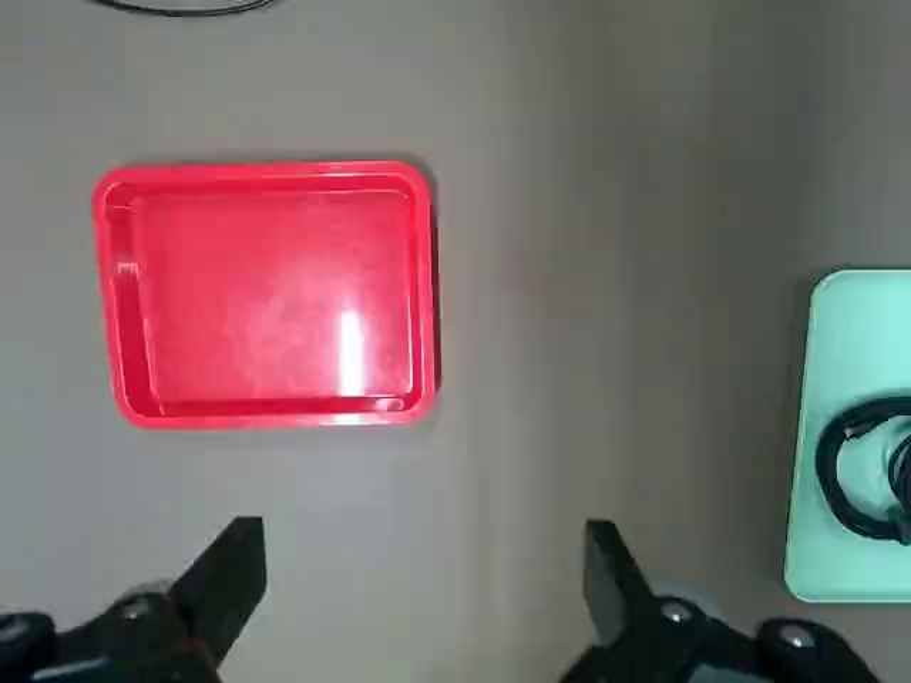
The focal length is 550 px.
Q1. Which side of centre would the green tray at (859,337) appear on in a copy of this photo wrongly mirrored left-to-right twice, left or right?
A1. right

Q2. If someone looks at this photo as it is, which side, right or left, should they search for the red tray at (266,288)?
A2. left

